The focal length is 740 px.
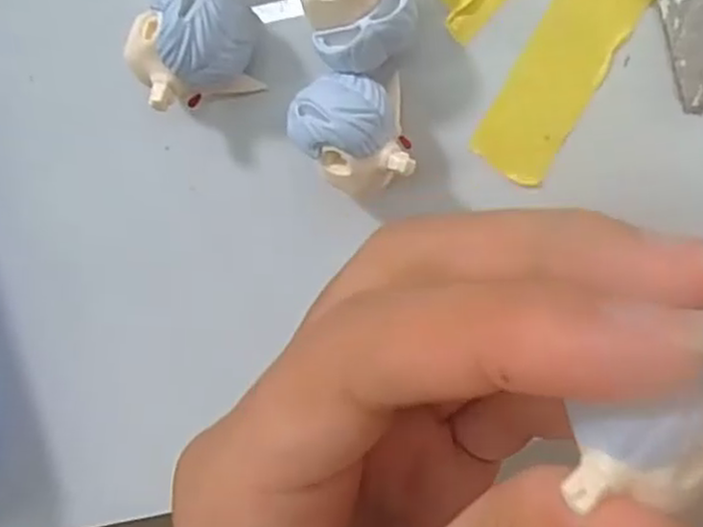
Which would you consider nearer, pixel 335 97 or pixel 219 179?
pixel 335 97

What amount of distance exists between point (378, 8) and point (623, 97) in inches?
2.49

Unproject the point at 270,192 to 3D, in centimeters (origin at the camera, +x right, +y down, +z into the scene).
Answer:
(-1.9, -1.8, 18.4)

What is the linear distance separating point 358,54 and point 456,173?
0.131ft

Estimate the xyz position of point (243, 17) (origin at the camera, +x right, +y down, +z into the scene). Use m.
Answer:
(-0.023, -0.054, 0.164)

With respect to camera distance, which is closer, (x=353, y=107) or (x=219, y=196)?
(x=353, y=107)

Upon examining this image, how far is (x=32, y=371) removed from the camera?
0.647 feet

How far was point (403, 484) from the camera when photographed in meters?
0.131

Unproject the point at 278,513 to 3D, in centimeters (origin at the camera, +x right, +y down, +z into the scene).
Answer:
(-1.0, 3.6, 10.7)

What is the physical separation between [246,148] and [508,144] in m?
0.064

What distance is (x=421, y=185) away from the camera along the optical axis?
180 millimetres

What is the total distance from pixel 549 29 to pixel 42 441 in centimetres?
16.6

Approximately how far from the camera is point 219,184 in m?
0.185

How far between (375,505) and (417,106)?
0.093 meters

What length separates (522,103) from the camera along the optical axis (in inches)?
6.89

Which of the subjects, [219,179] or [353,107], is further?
[219,179]

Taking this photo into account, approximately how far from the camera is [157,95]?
0.163m

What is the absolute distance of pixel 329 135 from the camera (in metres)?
0.157

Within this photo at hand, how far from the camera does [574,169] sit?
0.177 metres

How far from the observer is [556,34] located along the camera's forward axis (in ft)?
0.562

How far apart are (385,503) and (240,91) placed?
0.099 meters
